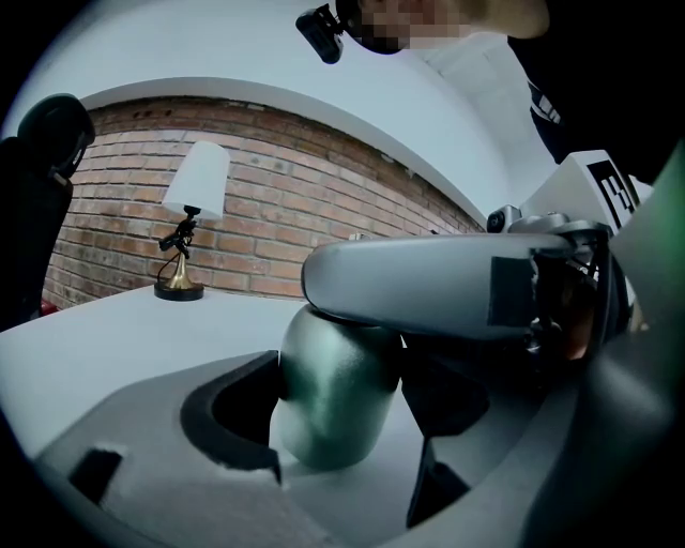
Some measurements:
Question: Distance of the green travel cup seen at (332, 391) from the lens? No need to be exact.
Answer: 7 centimeters

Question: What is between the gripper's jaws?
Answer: A shiny green rounded container is between the jaws.

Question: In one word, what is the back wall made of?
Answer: Brick

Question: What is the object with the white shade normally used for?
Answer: Lighting a room

